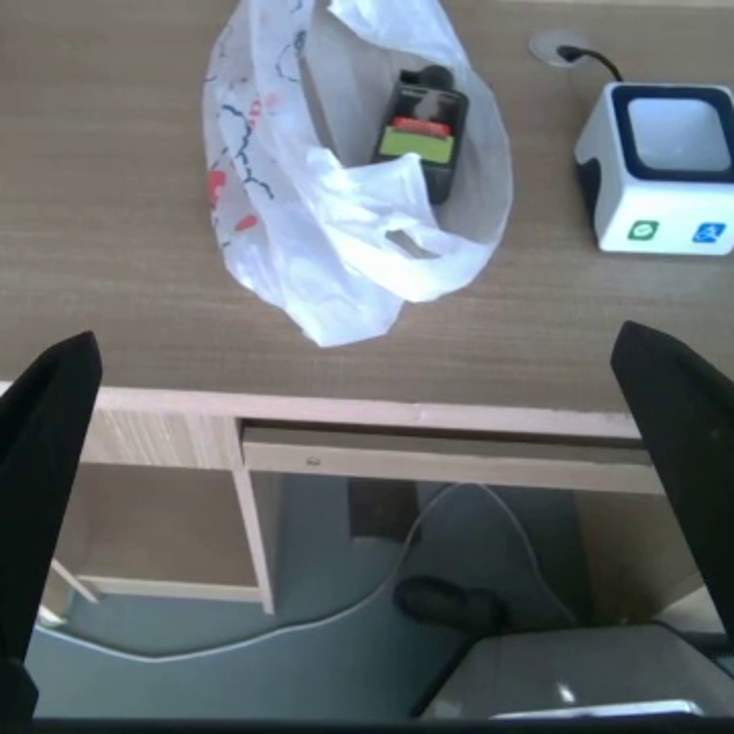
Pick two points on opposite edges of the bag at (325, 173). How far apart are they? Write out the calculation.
True size ≈ 21.8 cm
Opposite edges: (208, 173), (510, 173)
Size in pixels = 510 - 208 = 302 px
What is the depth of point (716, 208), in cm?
45.1
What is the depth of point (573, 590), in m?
1.03
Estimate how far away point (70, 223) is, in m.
0.50
